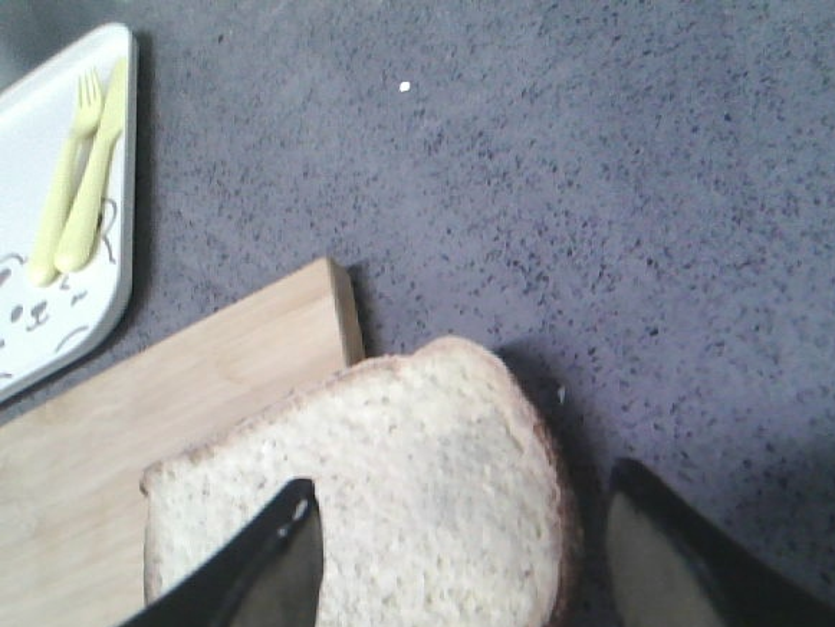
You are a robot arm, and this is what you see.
Q: How far back from the lens is the white rectangular tray near <52, 324>?
A: 37.1 centimetres
Q: How far left or right of the fingertips is the white rectangular tray near <52, 324>?
A: 21.5 centimetres left
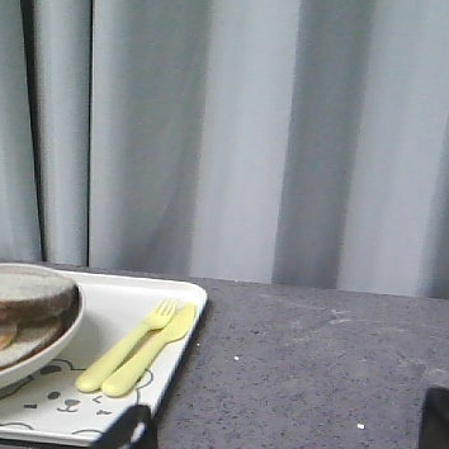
Q: How far back from the lens is the white rectangular tray near <41, 407>?
A: 48.6 centimetres
Q: How far left or right of the fingertips is the white rectangular tray near <41, 407>?
A: 19.1 centimetres left
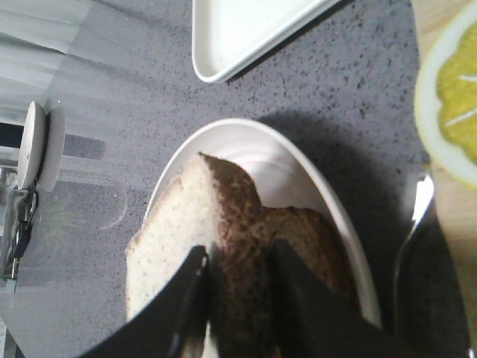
Q: How far back from the lens is the lemon slice near <446, 85>?
A: 11.1 centimetres
Q: How far left or right of the fingertips is the lemon slice near <446, 85>?
A: 6.0 centimetres right
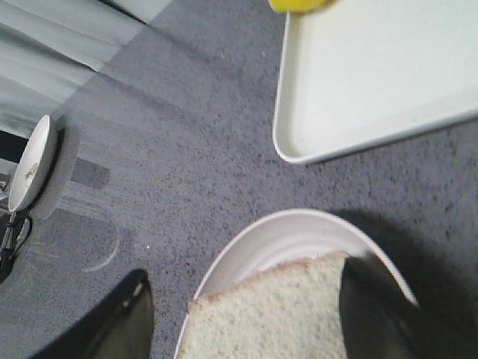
Q: How far back from the lens is the white rectangular tray near <417, 49>?
A: 26.3 centimetres
Q: How far left or right of the fingertips is the white rectangular tray near <417, 49>?
A: 9.8 centimetres right
